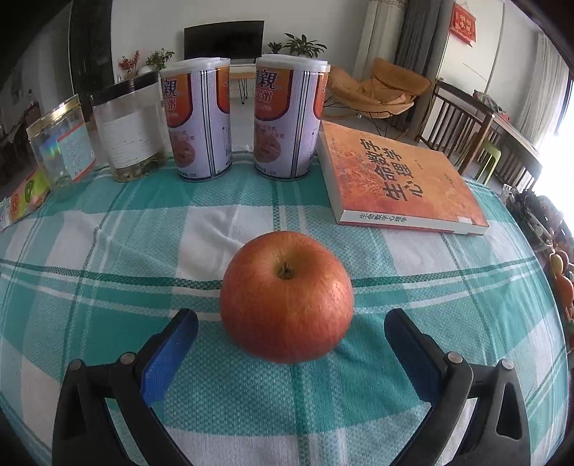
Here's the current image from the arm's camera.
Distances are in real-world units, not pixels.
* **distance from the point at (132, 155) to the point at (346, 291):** 24 centimetres
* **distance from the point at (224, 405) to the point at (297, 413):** 4 centimetres
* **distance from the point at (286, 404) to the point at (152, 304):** 10 centimetres
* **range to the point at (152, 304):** 12 centimetres
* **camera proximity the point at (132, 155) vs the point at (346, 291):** The point at (346, 291)
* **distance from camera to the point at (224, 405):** 9 centimetres
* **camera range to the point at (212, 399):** 9 centimetres
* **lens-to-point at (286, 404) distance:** 10 centimetres
